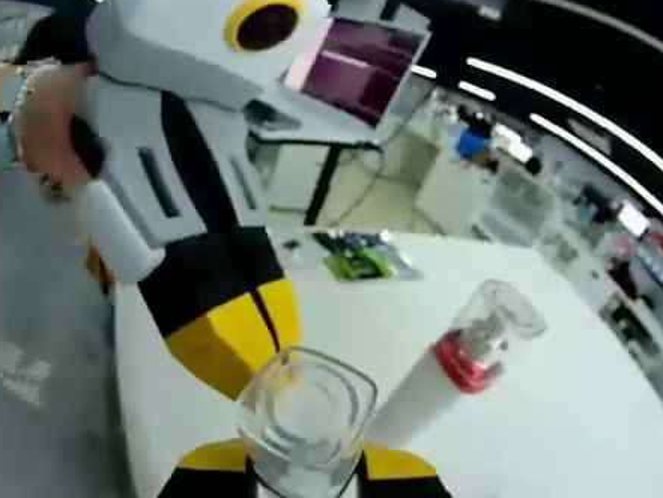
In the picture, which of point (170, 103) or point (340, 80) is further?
point (340, 80)

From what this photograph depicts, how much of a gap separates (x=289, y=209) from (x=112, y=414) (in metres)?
2.16

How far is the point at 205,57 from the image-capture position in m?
0.09

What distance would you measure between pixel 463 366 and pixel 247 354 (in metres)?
0.11

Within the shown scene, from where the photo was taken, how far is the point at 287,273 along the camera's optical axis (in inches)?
14.89

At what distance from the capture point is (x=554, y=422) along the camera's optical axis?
307mm

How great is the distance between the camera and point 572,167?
3506 millimetres

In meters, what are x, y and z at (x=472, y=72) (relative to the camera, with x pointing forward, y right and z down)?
(3.909, 2.103, -2.687)

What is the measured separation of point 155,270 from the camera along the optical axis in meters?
0.08

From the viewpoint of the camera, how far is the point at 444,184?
2.78 metres

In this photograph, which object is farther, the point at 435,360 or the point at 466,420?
the point at 466,420

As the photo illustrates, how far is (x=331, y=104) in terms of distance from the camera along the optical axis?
636 millimetres

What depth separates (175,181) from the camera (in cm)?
9.1

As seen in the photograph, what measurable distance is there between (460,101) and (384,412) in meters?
4.96

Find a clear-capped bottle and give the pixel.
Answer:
(304, 432)

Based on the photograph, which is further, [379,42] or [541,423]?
[379,42]

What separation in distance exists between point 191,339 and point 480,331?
0.434 ft

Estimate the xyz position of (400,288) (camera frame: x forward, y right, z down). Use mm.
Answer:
(437, 97, 53)
